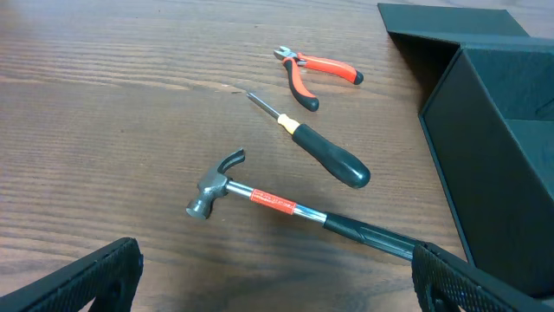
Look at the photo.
> Compared with the screwdriver at x=339, y=161, does the pliers at x=295, y=60 have more room between it and the photo's bottom edge?
Yes.
> If I rotate the picture 90 degrees clockwise, is the gripper above or below the screwdriver at x=339, y=161?
Above.
> To close the horizontal gap between the screwdriver at x=339, y=161 and the gripper by moving only the screwdriver at x=339, y=161, should it be shifted left or right?
Left.
